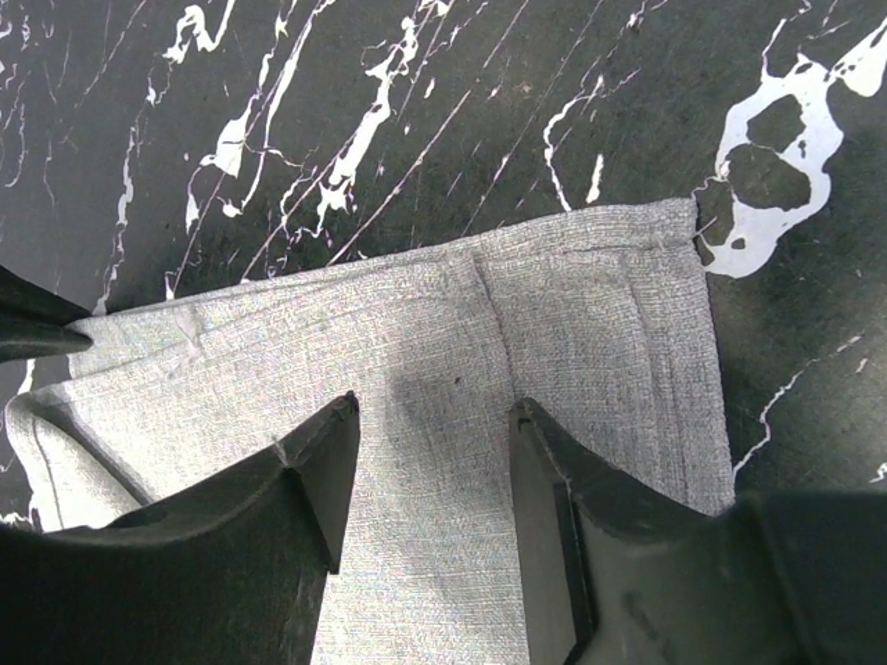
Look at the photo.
can u tell if the soft light-grey woven cloth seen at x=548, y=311 is left or right of gripper

Right.

How far does the arm still need to advance before the fingertips are even with the soft light-grey woven cloth? I need it in mm.

~17 mm.

